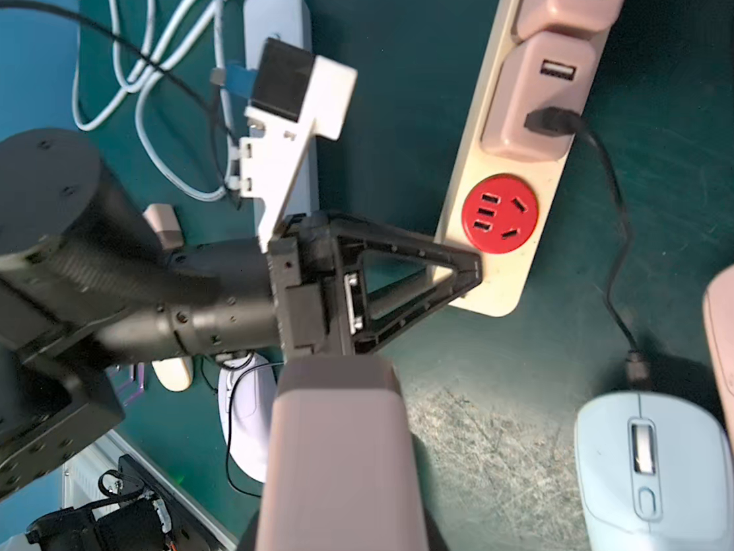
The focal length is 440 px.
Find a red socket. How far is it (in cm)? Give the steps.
Location: (500, 215)
Edges: (483, 180), (517, 248)
Size in pixels = sqrt((517 - 483)^2 + (248 - 180)^2) = 76 px
Real size ≈ 3.5 cm
Distance from the camera = focal length * real size / size in pixels = 440 * 3.5 / 76 = 20.3 cm
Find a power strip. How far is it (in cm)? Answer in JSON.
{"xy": [511, 279], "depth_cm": 22.1}
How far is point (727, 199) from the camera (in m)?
0.192
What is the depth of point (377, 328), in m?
0.216
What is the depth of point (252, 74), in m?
0.223
